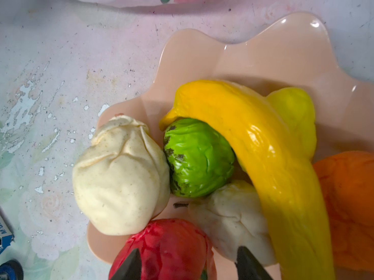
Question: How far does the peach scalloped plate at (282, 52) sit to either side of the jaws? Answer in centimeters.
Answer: right: 8.1

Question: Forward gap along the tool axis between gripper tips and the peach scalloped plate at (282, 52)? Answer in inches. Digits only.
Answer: 4.0

